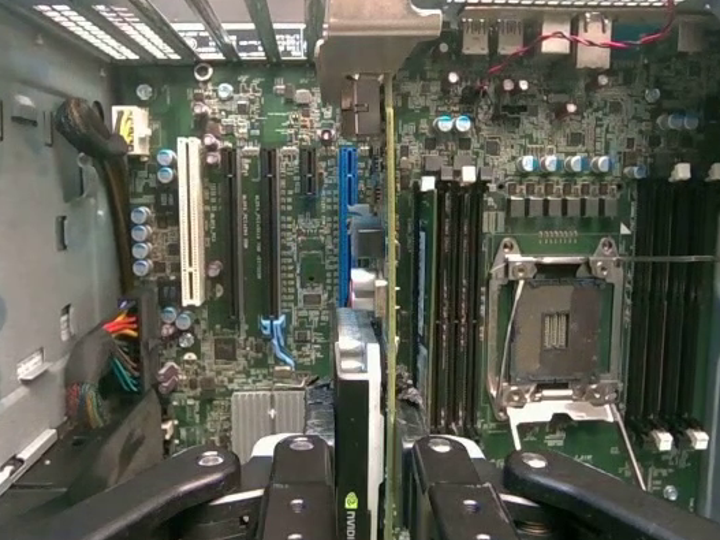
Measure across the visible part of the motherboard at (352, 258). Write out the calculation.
Physical size ≈ 31.5 cm
Opposite edges: (134, 252), (709, 270)
Size in pixels = √((709 − 134)² + (270 − 252)²) = 575 px
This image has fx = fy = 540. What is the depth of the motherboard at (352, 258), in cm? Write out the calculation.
Depth = focal length × physical size ÷ size in pixels = 540 × 31.5 ÷ 575 = 29.6 cm
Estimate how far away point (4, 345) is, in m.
0.184
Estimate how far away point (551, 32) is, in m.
0.256
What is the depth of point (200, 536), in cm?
9.3
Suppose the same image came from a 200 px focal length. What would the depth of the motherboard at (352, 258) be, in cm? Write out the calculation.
Depth = focal length × physical size ÷ size in pixels = 200 × 31.5 ÷ 575 = 11.0 cm
